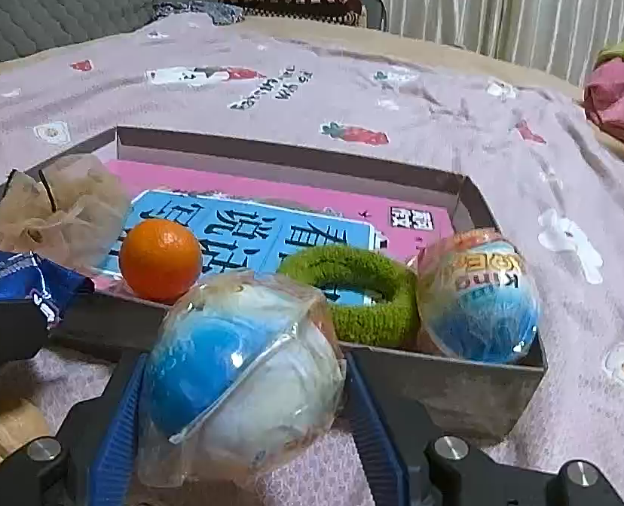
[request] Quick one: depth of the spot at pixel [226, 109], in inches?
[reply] Around 20.6 inches.
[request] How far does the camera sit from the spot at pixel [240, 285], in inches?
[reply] Around 4.4 inches.
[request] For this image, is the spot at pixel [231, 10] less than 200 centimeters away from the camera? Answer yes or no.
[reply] Yes.
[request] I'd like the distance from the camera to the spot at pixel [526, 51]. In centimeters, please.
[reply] Around 236.8 centimeters.
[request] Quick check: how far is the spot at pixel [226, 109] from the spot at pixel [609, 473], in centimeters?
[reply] Around 51.0 centimeters.
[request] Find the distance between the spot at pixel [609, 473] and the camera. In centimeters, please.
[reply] Around 15.5 centimeters.
